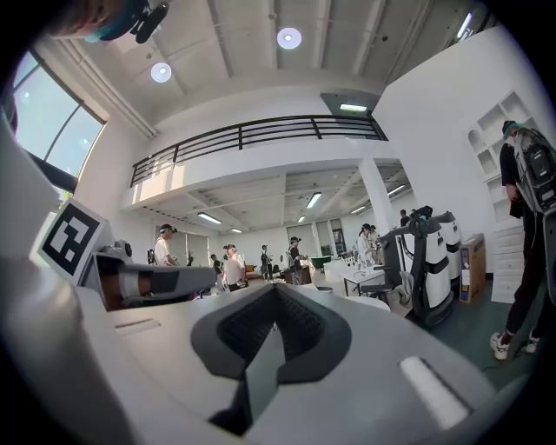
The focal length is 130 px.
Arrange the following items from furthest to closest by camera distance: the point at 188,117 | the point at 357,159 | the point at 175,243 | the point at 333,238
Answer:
1. the point at 333,238
2. the point at 175,243
3. the point at 188,117
4. the point at 357,159

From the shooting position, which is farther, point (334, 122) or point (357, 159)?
point (334, 122)

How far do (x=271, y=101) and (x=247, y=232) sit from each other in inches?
185.59

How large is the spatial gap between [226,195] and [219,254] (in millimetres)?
3248

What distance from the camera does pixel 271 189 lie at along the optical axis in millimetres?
3221

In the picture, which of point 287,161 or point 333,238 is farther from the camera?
point 333,238

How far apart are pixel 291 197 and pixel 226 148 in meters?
2.326

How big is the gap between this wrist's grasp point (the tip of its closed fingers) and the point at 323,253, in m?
5.849

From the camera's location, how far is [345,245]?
522.5cm

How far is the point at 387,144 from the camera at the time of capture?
2.029m

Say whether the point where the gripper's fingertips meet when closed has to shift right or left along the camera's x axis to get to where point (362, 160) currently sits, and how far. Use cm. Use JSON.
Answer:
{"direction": "right", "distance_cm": 153.2}

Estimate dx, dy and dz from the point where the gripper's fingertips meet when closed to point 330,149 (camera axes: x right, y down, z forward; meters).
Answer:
(0.909, -1.251, 1.882)

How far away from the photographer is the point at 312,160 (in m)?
1.945

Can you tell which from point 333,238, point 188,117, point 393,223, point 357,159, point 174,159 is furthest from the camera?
point 333,238

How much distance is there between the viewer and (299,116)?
235.4 cm

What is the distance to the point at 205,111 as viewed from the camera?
2.580m

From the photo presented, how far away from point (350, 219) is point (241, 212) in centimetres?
463.2

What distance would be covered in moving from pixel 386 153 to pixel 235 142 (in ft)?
9.736

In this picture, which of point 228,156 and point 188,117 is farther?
point 188,117

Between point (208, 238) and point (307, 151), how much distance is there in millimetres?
5270

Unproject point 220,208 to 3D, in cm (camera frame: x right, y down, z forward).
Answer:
(-170.4, -36.3, 371.8)

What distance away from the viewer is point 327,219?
568.6 cm

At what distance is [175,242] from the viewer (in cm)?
413.5

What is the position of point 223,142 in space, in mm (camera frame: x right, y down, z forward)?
(-1068, -1538, 2285)

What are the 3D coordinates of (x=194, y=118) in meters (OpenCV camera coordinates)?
(-2.151, -2.629, 2.546)

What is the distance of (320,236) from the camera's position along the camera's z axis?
221.36 inches

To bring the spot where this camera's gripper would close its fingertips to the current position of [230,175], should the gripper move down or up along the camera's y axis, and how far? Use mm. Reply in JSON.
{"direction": "up", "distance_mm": 762}
